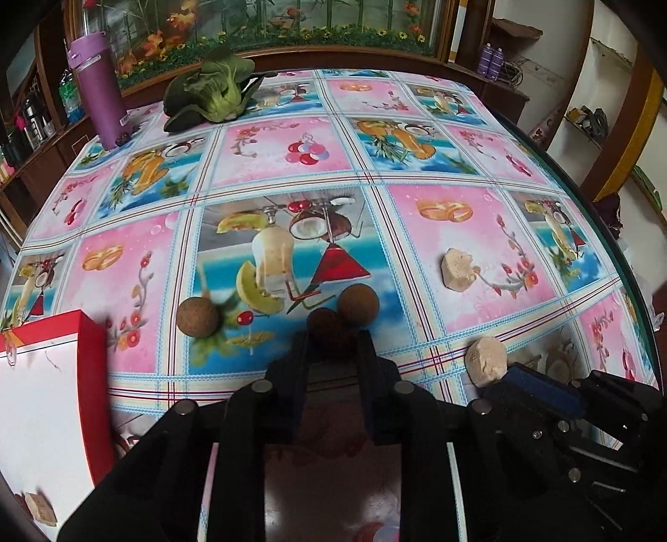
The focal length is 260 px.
Q1. What depth would a depth sensor at the camera report for the surface at column 304, row 190 in inches? Answer in JSON.
A1. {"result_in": 7.5}

Q2. Of the surface at column 340, row 176 and the surface at column 307, row 305, which sits deeper in the scene? Answer in JSON.
A2. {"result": "surface at column 340, row 176"}

Q3. I need to know which is nearer the camera, the surface at column 285, row 460 or the surface at column 363, row 119. Answer in JSON.
A3. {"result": "surface at column 285, row 460"}

Q4. How far back from the lens is the surface at column 523, row 203 in inches? Answer in JSON.
A4. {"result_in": 8.3}

